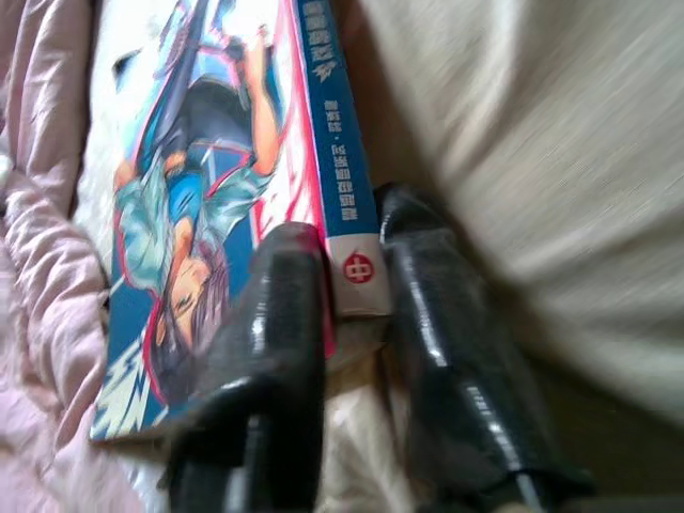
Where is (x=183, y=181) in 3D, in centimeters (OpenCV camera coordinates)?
(-6.7, -3.2, 18.5)

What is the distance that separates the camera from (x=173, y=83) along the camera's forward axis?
216 millimetres

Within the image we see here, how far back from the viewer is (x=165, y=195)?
19.6 centimetres

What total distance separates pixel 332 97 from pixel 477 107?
40mm

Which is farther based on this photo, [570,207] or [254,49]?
[254,49]

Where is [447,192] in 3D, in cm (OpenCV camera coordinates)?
(2.3, -1.3, 8.9)

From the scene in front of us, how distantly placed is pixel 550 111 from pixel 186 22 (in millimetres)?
199

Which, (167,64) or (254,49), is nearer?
(254,49)

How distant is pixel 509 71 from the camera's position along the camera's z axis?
0.270 feet

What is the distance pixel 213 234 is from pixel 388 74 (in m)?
0.087

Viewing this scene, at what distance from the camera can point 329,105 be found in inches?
4.34

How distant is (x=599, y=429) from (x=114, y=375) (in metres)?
0.183

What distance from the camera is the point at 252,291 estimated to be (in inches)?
2.89

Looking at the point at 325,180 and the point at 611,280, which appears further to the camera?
the point at 325,180

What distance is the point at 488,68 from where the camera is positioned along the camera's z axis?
0.283ft

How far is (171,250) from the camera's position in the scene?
0.180m

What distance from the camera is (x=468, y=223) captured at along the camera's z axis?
0.086 m
